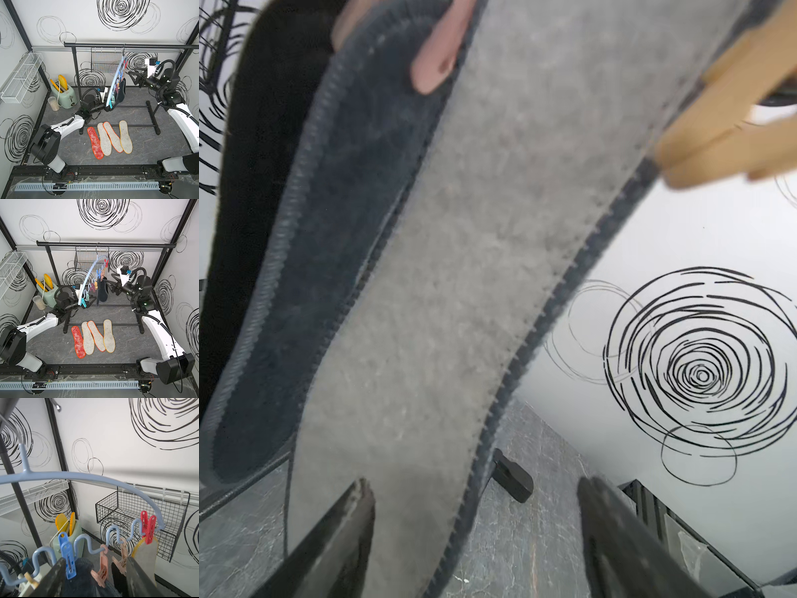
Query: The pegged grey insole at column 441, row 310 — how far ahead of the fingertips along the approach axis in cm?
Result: 3.0
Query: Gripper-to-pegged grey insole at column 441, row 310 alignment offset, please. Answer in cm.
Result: 1.1 left, 3.9 up
